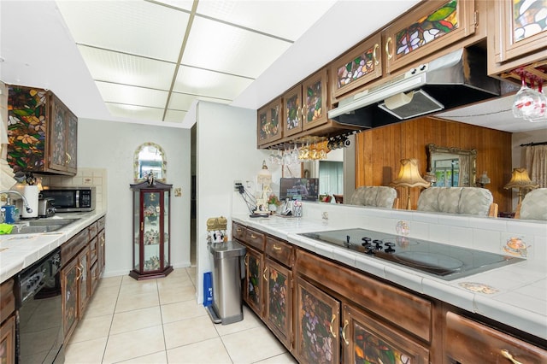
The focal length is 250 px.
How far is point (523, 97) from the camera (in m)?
1.03
